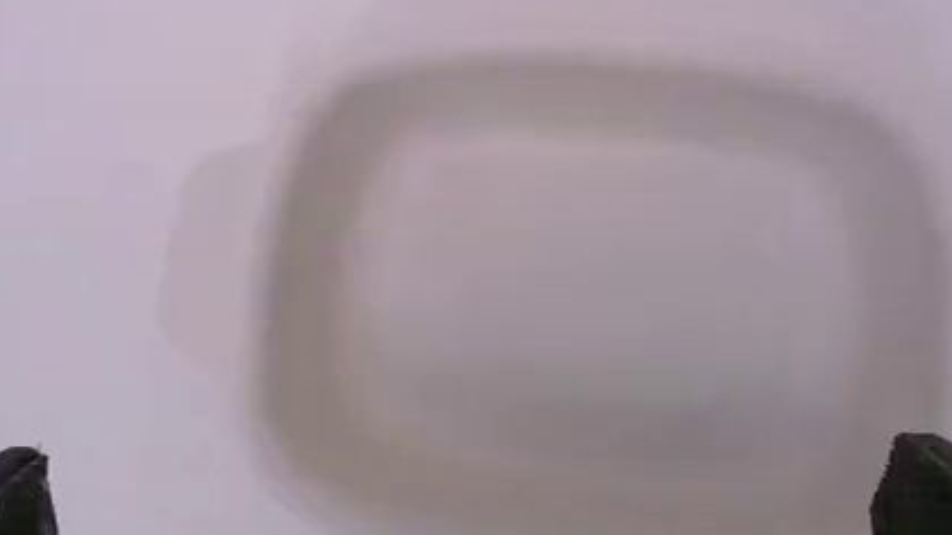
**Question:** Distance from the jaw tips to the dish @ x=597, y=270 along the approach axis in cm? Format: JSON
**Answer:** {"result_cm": 16.5}

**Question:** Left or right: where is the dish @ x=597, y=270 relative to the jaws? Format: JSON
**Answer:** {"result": "right"}

